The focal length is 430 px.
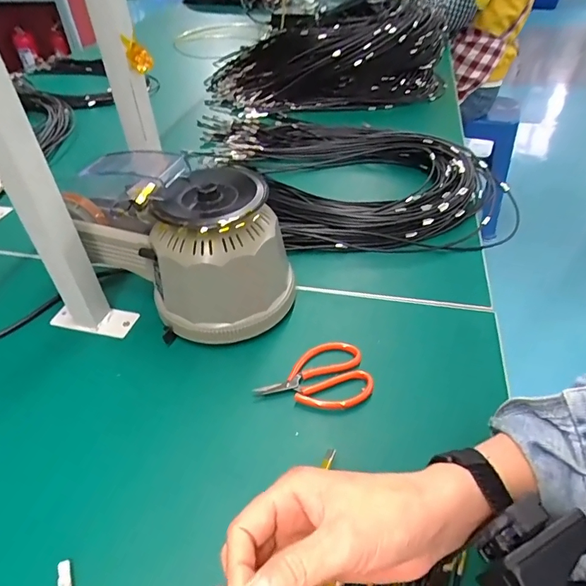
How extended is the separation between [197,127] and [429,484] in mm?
905

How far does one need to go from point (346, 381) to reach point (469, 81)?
1405 millimetres

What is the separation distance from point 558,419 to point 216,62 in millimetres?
1367

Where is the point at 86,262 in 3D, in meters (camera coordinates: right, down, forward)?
(-0.220, -0.033, 0.461)

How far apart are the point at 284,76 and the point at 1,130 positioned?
35.64 inches

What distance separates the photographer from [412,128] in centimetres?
111.9

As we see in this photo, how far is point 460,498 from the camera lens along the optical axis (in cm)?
23.9

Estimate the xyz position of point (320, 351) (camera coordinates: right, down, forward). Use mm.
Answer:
(29, 61, 457)

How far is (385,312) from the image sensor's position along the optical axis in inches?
20.66

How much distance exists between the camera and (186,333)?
46.6cm

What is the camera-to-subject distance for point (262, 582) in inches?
7.75

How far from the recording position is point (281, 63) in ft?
3.527

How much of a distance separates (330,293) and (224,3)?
6.783ft

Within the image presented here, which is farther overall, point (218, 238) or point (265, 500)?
point (218, 238)

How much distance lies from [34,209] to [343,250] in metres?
0.360

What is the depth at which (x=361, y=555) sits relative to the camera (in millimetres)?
202

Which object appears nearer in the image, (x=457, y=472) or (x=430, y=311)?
(x=457, y=472)

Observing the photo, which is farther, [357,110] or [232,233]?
[357,110]

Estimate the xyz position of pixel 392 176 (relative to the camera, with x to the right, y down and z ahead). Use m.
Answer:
(0.180, -0.211, 0.787)

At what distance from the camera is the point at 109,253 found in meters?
0.487

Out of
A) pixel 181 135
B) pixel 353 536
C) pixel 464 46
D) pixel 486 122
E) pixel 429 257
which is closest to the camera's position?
pixel 353 536

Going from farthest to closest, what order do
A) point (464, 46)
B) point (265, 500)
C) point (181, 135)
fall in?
point (464, 46)
point (181, 135)
point (265, 500)

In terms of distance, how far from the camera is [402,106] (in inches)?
39.64
